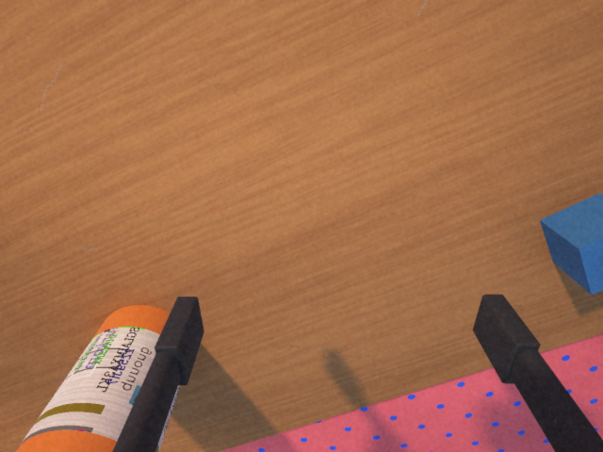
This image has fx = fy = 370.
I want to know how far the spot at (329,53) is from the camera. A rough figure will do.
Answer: Approx. 0.13 m
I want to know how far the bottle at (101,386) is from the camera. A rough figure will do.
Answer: Approx. 0.14 m
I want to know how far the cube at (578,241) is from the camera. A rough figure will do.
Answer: Approx. 0.14 m
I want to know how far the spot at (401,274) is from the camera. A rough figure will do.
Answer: Approx. 0.17 m
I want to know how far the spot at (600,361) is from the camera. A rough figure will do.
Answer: Approx. 0.20 m
